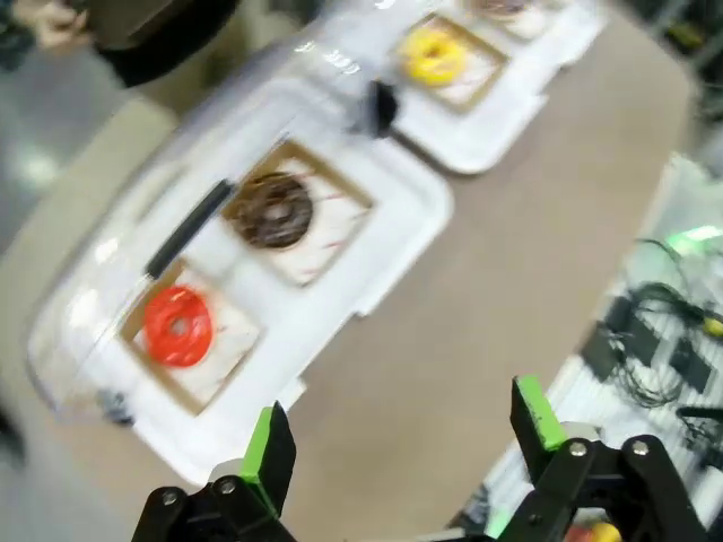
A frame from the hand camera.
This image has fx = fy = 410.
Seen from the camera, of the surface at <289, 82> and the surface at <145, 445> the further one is the surface at <145, 445>.
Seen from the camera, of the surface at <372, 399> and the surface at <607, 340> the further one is the surface at <607, 340>.
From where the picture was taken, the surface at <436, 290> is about 48.0 centimetres away.
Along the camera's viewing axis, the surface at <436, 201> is 47.5 centimetres out.
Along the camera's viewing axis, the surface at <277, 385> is 44.6 centimetres out.
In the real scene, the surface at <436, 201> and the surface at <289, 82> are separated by 22.9 centimetres, point to point.
